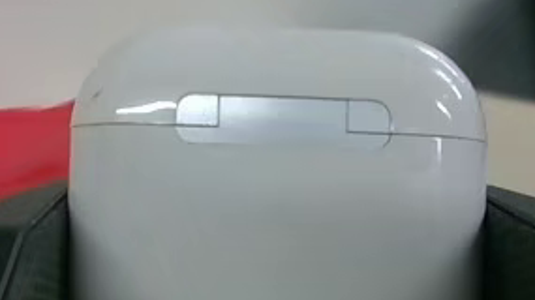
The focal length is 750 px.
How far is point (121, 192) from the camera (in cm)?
8.9
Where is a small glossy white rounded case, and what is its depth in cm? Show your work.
Location: (278, 190)
Endpoints: (70, 209), (483, 209)
Size in the image = 483 - 70 = 413 px
Real size ~ 5.1 cm
Depth = focal length * real size / size in the image = 750 * 5.1 / 413 = 9.3 cm
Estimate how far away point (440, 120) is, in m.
0.089
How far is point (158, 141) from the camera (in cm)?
8.9
